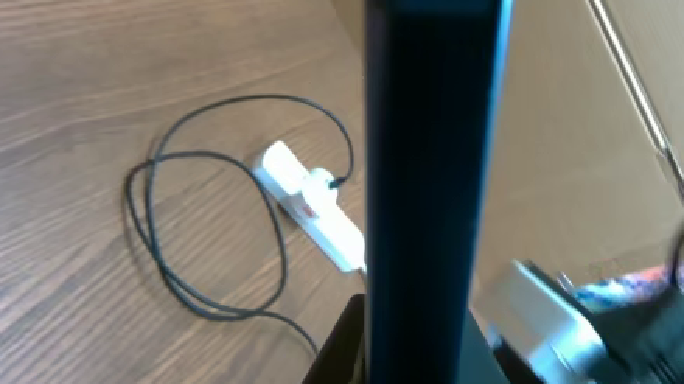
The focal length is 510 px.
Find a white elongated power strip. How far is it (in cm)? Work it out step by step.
Location: (300, 188)
Endpoints: (299, 223), (337, 188)
Size in the image = sqrt((337 - 299)^2 + (223 - 188)^2) = 52 px
Real size ≈ 6.5 cm
Depth = focal length * real size / size in the image = 510 * 6.5 / 52 = 63.8 cm
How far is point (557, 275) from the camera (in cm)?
104.3
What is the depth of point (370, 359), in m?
0.060
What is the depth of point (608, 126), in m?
0.928
